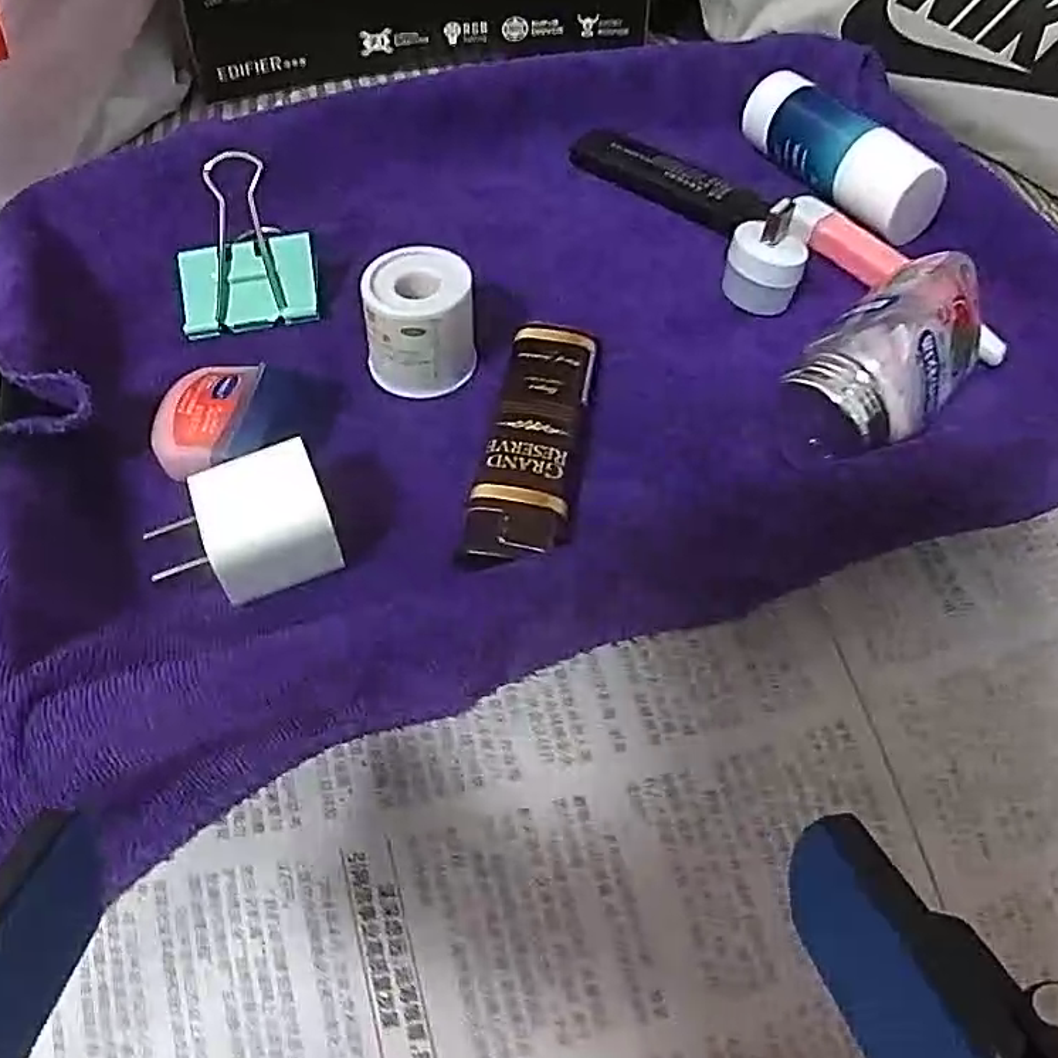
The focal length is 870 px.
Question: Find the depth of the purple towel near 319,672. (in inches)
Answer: 6.4 inches from the camera.

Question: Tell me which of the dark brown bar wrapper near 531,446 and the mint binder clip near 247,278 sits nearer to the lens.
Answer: The dark brown bar wrapper is closer to the camera.

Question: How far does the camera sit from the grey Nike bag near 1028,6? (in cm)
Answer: Its depth is about 23.6 centimetres.

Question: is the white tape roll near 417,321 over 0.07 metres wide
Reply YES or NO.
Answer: NO

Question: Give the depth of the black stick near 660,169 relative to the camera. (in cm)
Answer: I'd say 27.3 centimetres.

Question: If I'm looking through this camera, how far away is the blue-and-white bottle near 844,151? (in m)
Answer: It's 0.254 metres away.

